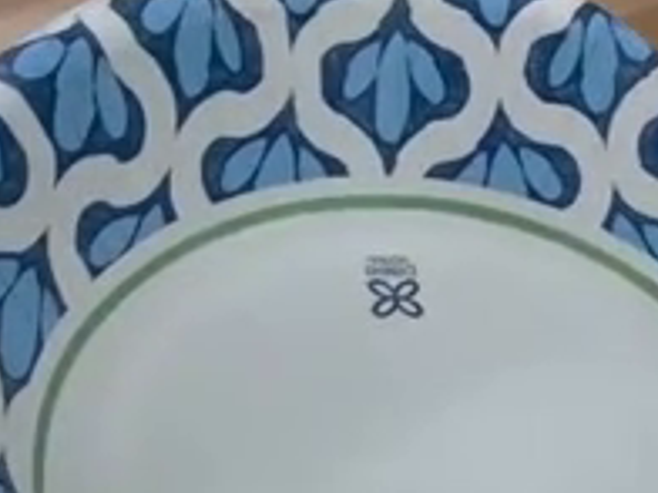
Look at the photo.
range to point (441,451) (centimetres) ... 19.6
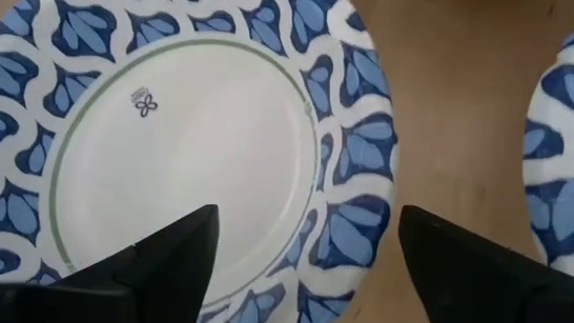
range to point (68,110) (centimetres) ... 17.1
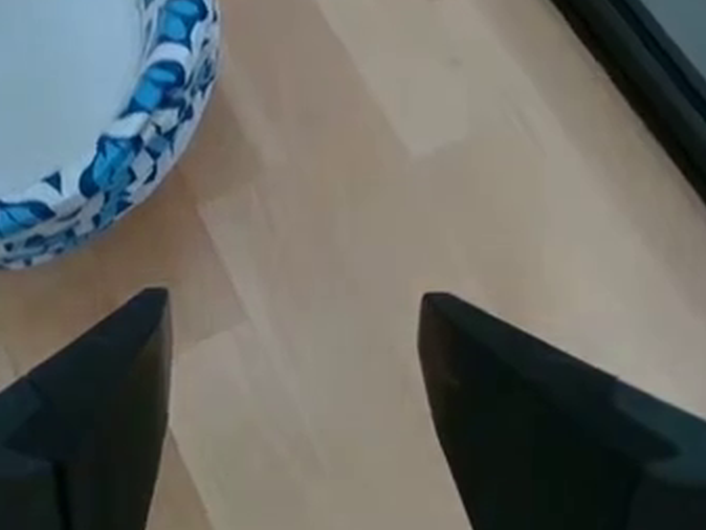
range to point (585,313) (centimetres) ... 29.6
